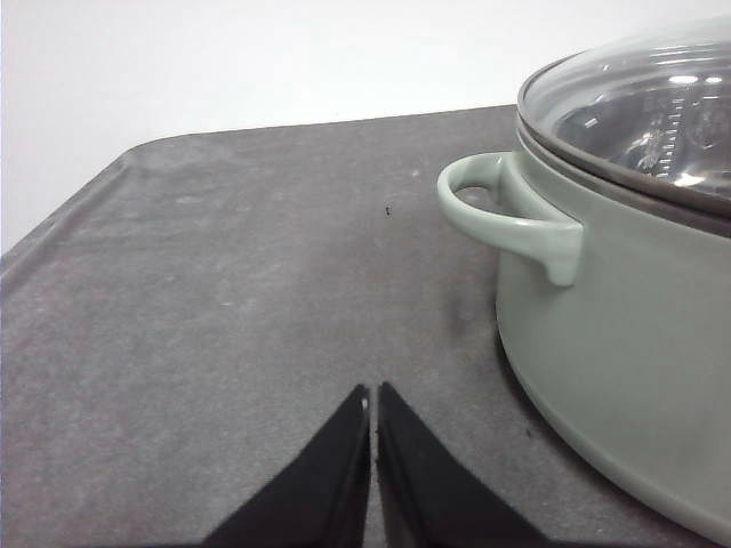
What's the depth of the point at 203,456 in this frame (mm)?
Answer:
266 millimeters
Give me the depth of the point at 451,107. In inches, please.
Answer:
28.2 inches
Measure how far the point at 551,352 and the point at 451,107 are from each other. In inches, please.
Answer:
22.3 inches
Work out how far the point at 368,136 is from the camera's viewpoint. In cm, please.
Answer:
67.0 centimeters
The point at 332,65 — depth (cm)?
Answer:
68.5 centimeters
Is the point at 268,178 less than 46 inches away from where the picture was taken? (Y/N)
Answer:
Y
